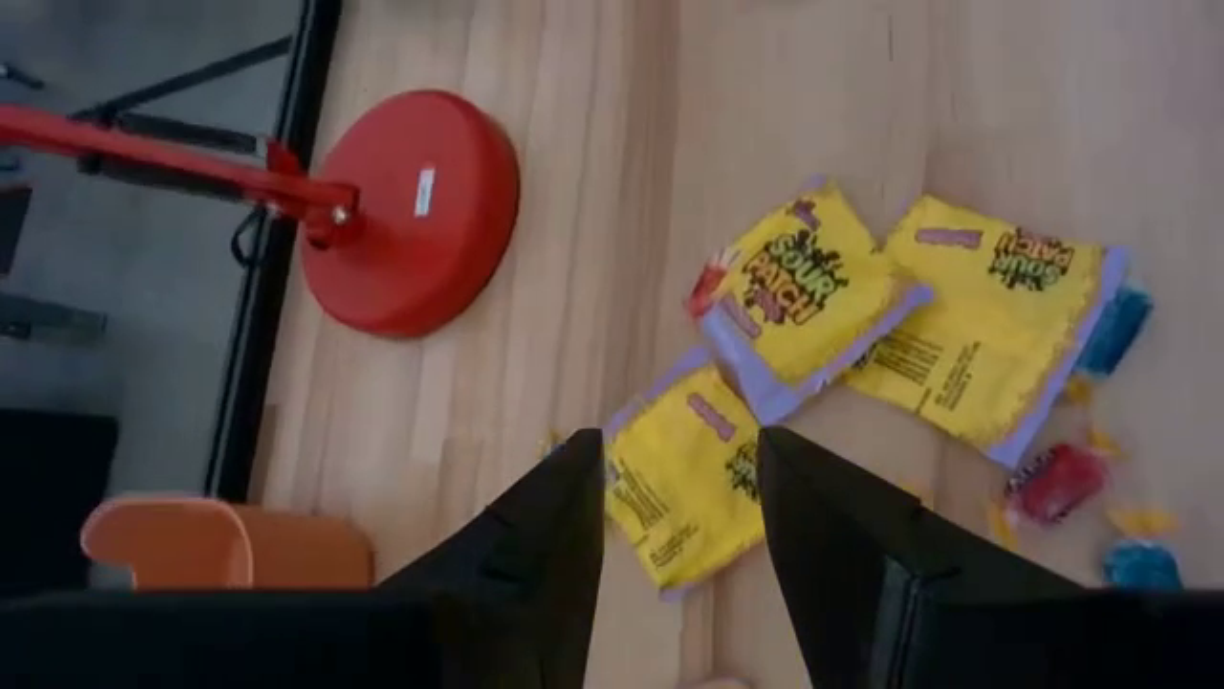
Is the width of the Sour Patch packet @ (796, 297) too great for fingers that open to 20 cm? Reply YES or NO. -> NO.
Does the yellow packet @ (681, 500) come in wider than 3 cm? Reply YES or NO. -> YES.
right or left: to end up in the horizontal centre of the frame, which way does the Sour Patch packet @ (796, 297) move? -> left
